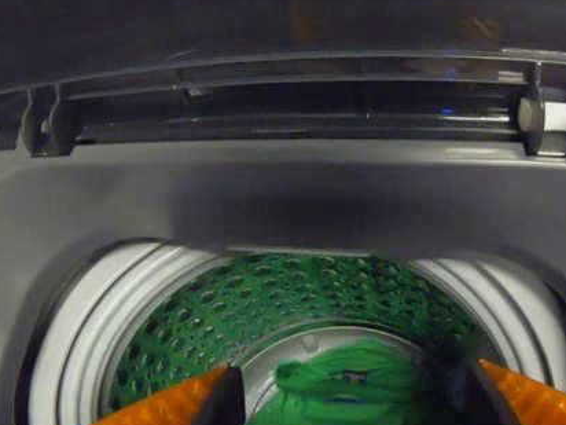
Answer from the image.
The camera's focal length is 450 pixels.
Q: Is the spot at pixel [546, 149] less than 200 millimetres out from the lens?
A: Yes.
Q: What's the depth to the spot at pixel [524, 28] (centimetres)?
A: Maybe 12.4 centimetres.
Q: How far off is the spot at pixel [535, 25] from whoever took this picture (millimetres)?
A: 121 millimetres, roughly.
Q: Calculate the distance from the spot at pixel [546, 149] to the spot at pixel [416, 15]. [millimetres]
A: Straight line: 68 millimetres.
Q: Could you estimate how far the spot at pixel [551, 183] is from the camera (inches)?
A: Somewhere near 5.1 inches.
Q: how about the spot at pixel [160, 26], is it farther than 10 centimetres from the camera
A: Yes.
